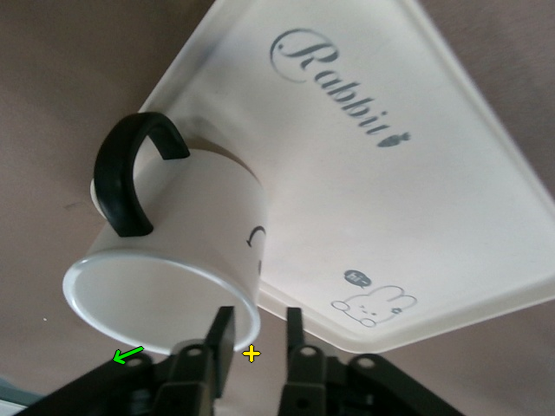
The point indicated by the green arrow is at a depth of 0.114 m.
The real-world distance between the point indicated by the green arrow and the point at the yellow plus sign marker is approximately 0.301 m.
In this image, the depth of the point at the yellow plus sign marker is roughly 0.391 m.
